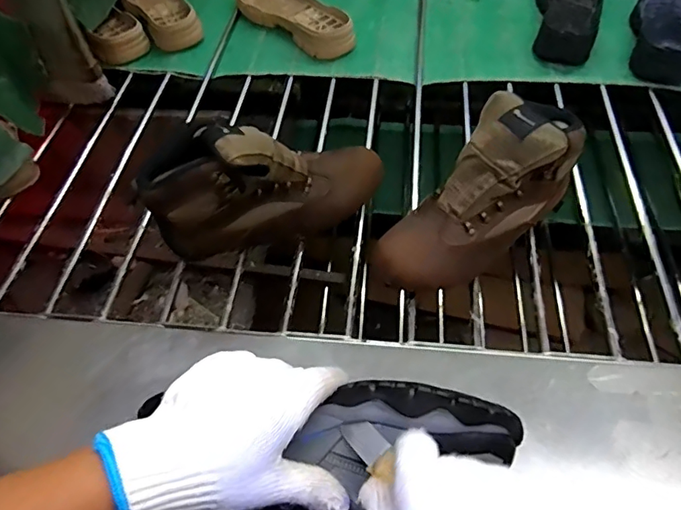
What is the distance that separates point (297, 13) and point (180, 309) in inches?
21.97

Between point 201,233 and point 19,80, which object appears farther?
point 19,80

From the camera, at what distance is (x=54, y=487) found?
0.30 m

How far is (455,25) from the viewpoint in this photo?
90.4cm

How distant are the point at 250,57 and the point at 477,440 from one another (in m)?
0.73

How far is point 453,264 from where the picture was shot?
566 millimetres

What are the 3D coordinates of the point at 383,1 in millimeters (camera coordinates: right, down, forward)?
(82, -483, 946)

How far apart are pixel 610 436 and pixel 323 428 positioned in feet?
0.87

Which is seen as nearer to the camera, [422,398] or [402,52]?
[422,398]

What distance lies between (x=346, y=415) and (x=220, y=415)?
9.4 cm

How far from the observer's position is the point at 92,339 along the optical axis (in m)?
0.54

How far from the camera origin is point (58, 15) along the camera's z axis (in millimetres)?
667

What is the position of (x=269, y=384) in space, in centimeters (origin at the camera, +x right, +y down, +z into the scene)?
(-5.1, 9.3, 36.7)

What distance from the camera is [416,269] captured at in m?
0.55

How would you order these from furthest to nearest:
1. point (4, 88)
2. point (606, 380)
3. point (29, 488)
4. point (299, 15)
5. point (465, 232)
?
point (299, 15) → point (4, 88) → point (465, 232) → point (606, 380) → point (29, 488)

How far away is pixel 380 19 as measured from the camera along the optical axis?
90.3 cm

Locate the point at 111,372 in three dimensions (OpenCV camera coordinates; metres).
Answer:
(-0.231, 0.117, 0.511)

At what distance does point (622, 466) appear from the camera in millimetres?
444

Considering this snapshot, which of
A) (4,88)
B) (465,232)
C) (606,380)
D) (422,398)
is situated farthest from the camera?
(4,88)

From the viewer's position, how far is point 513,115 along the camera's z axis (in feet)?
1.70

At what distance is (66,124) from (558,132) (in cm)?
72.9

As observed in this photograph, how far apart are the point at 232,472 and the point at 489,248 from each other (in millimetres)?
378

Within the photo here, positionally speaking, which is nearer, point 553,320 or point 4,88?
point 4,88
